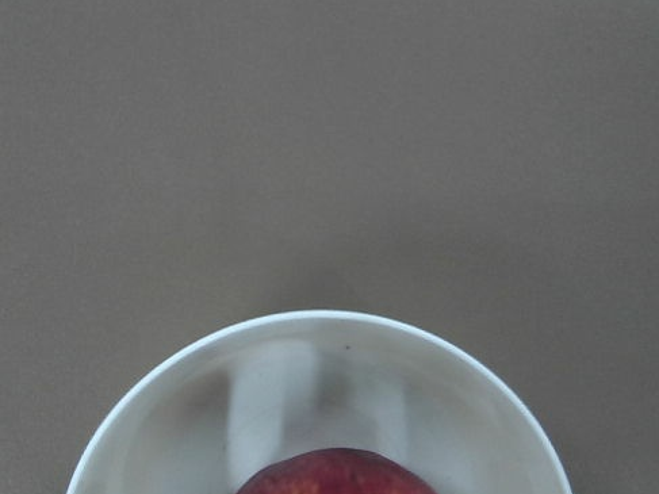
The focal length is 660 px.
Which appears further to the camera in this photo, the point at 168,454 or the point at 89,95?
the point at 89,95

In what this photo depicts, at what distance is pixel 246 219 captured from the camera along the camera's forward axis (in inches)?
8.15

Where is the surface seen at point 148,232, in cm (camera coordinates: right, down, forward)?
(-5.6, -0.5, 20.8)

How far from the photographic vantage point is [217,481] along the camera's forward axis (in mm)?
193

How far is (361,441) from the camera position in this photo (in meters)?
0.195

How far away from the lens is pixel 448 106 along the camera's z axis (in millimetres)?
205

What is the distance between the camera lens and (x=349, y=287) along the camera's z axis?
20.5 centimetres

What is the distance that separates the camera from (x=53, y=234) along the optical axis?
208 mm

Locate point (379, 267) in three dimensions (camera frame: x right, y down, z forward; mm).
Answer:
(15, 6, 203)

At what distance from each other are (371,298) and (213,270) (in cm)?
5.0

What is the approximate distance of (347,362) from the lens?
191 millimetres

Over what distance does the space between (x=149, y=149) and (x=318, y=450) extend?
10.5cm

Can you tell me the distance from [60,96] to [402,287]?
0.402 feet

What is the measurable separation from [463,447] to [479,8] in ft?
0.440

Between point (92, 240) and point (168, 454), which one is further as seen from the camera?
point (92, 240)

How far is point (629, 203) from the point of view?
20.3 cm

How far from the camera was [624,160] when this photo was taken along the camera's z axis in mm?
203

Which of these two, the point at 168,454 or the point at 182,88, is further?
the point at 182,88

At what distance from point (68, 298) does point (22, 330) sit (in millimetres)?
17

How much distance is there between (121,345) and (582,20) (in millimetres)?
177

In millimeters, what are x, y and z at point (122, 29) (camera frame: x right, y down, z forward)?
(-65, -68, 210)
